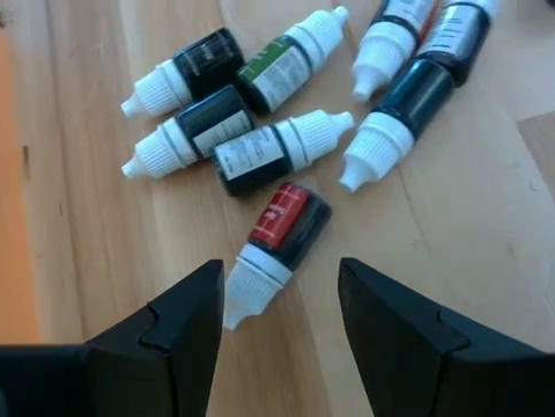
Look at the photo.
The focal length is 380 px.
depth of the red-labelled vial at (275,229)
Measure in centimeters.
About 11.2 centimeters.
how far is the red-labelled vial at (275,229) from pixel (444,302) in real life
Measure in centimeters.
Looks like 5.8 centimeters.
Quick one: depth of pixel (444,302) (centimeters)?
It's 12.1 centimeters away.
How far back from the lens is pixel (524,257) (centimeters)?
Pixel (524,257) sits about 12.3 centimeters away.
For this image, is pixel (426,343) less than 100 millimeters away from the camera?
Yes.
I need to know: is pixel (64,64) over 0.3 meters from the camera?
No.
